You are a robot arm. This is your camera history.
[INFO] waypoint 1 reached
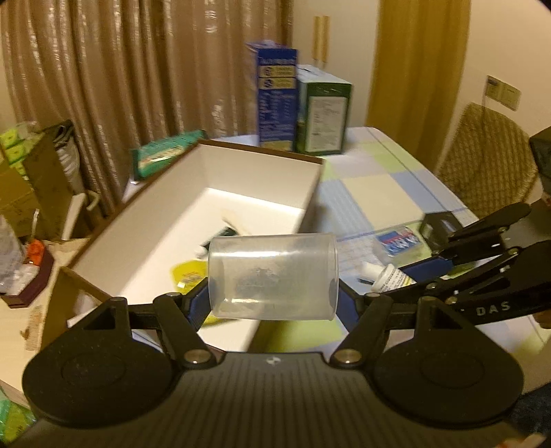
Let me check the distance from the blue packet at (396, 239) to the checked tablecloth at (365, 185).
approximately 0.20 m
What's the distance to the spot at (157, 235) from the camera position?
approximately 0.42 m
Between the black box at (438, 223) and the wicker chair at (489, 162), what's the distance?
approximately 0.70 m
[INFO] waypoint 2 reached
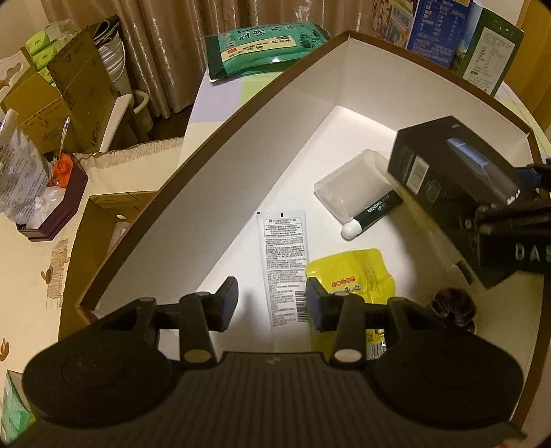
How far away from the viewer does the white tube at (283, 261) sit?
approximately 0.22 m
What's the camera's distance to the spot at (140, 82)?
approximately 1.16 m
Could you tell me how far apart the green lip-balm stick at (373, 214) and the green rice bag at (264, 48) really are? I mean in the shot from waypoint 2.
approximately 0.30 m
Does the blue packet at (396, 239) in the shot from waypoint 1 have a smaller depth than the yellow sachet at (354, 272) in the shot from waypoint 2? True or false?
false
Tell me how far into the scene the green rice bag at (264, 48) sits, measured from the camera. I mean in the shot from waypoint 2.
approximately 0.34 m
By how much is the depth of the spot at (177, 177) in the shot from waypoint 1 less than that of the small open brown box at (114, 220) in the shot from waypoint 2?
0.07 m
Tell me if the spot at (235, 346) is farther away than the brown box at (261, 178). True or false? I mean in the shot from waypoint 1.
false
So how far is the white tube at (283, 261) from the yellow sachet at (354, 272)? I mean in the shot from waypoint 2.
approximately 0.06 m
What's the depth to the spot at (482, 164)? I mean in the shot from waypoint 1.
approximately 0.79 m
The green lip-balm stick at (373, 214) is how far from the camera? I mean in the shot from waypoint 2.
approximately 0.24 m
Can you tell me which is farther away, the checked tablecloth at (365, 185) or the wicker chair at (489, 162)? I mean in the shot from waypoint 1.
the wicker chair
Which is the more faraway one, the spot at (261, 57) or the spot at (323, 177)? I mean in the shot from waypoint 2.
the spot at (261, 57)
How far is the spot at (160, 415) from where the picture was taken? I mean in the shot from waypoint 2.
approximately 0.04 m
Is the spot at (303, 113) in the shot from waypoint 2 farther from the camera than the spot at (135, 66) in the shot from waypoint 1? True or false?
false
